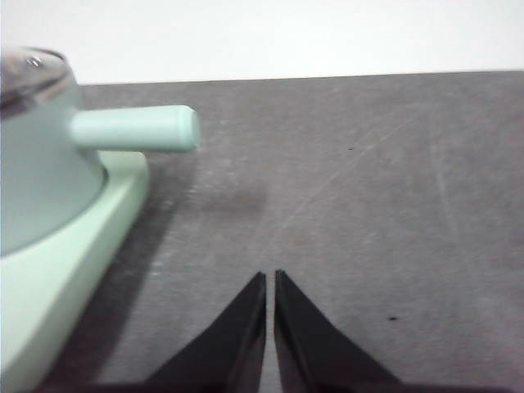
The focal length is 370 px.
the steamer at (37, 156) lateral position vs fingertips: 5.6 inches to the left.
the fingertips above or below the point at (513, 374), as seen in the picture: Above.
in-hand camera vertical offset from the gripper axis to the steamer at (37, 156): 0.5 inches up.
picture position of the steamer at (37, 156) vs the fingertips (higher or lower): Higher.
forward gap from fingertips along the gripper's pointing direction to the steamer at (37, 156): 4.5 inches.
